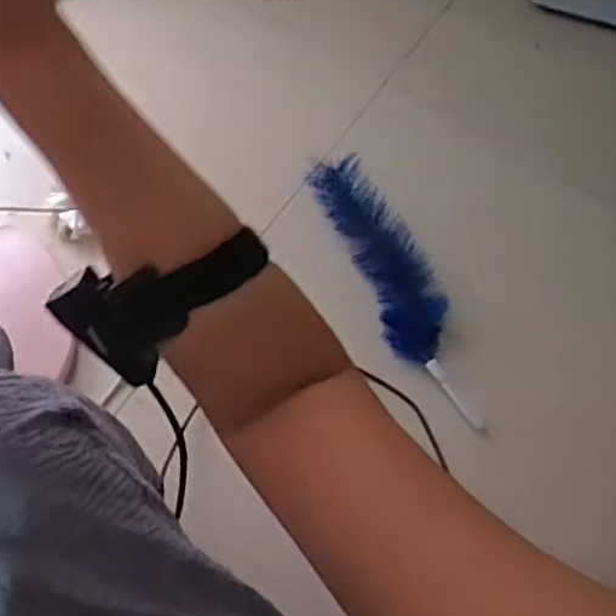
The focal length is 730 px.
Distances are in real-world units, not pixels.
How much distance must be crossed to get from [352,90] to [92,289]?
42.65 inches

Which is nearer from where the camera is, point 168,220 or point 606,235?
point 168,220

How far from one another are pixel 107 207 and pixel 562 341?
1279 millimetres

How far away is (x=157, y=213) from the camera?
13.64 inches

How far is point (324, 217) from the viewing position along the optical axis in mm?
1108

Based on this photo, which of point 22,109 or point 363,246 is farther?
point 363,246

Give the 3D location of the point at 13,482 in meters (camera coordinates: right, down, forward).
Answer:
(-0.156, 0.092, 0.374)

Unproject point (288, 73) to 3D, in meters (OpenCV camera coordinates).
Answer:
(-0.040, -0.450, 1.392)

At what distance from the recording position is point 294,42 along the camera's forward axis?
138.0cm

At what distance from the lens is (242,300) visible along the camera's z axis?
384mm

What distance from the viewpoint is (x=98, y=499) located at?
40.7 centimetres

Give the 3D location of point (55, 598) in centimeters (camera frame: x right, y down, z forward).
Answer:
(-13.5, 15.4, 38.2)

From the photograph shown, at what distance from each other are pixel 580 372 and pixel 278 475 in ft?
3.453

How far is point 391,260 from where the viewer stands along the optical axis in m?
1.093

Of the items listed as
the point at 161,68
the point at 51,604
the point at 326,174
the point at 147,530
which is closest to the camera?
the point at 51,604

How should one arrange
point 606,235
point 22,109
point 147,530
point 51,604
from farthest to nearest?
point 606,235 > point 147,530 > point 51,604 > point 22,109

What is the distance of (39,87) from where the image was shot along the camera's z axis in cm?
31.4

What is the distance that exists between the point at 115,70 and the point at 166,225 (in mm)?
1171

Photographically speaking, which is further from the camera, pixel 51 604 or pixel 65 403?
pixel 65 403

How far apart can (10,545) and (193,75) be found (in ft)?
3.949

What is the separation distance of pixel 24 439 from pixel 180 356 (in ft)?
0.320

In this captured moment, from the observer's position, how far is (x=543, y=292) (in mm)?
1480

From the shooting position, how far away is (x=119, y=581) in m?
0.403
